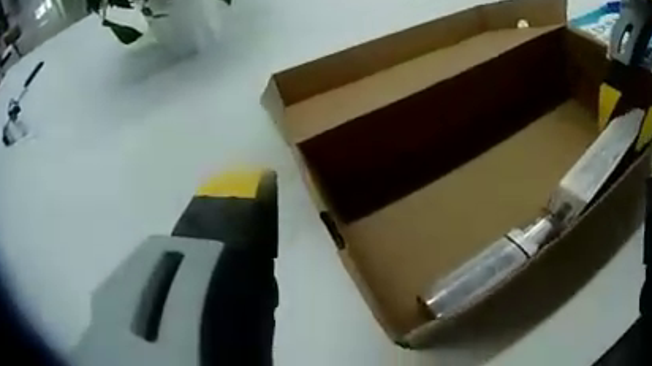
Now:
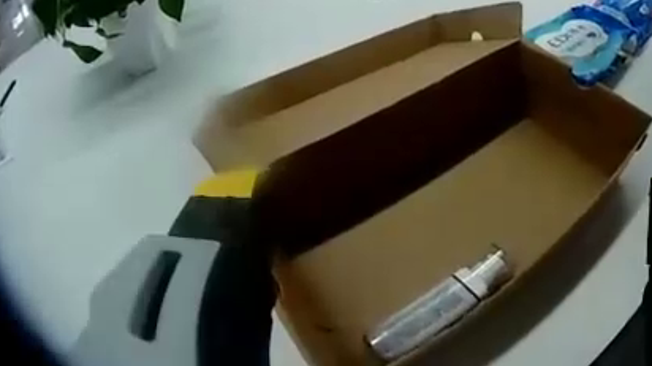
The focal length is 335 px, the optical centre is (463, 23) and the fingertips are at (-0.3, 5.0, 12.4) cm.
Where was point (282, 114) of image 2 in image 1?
[337, 91]
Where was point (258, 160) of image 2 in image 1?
[312, 131]
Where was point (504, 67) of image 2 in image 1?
[549, 50]
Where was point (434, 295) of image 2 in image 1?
[488, 255]
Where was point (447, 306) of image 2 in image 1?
[500, 265]
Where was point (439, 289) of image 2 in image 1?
[492, 249]
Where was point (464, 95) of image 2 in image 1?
[515, 73]
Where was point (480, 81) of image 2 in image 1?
[526, 63]
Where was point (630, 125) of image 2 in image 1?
out of view
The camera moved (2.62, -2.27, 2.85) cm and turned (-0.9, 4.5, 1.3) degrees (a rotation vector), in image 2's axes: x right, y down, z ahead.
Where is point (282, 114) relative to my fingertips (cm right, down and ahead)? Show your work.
Match in image 1: (337, 91)
Lens distortion: too large to triangulate
Depth ≈ 30.4 cm
Right of the camera ≈ -19.0 cm
Down from the camera ≈ 9.5 cm
Offset = (right, down, depth) - fingertips = (-19.0, 9.5, 30.4) - (-0.3, 5.0, 12.4) = (-18.7, 4.5, 18.0) cm
If I closed now, would that point be between the fingertips? no
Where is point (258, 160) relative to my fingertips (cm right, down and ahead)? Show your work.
Match in image 1: (312, 131)
Lens distortion: too large to triangulate
Depth ≈ 19.4 cm
Right of the camera ≈ -14.8 cm
Down from the camera ≈ 9.9 cm
Offset = (right, down, depth) - fingertips = (-14.8, 9.9, 19.4) - (-0.3, 5.0, 12.4) = (-14.5, 4.9, 7.0) cm
If I closed now, would that point be between the fingertips? no
